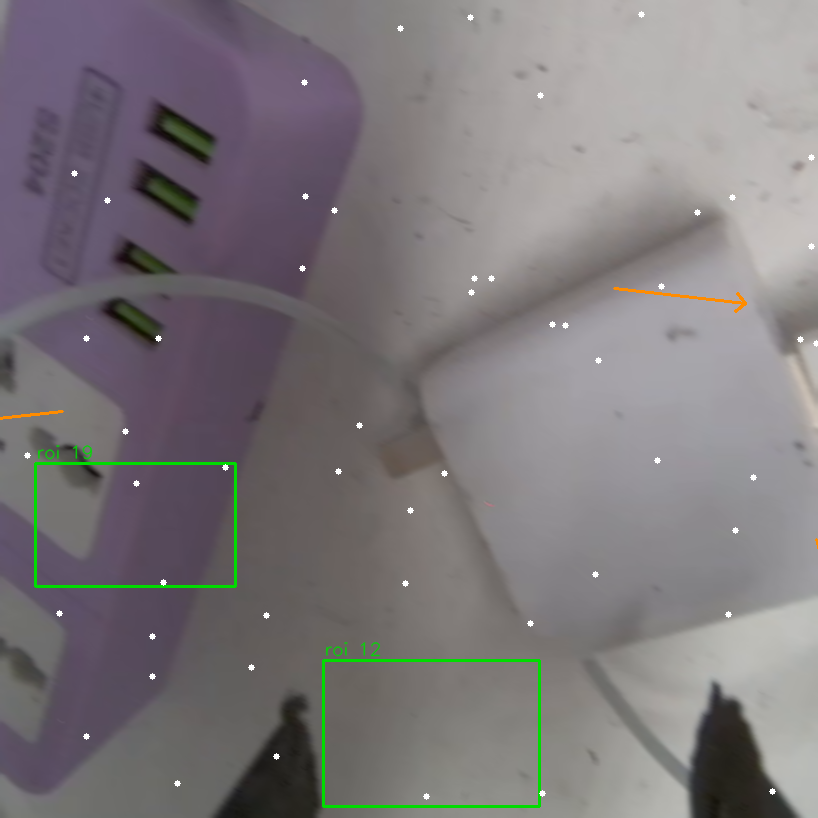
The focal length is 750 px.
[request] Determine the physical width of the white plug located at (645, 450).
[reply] Around 49 millimeters
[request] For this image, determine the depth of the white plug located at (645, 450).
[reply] Around 105 millimeters
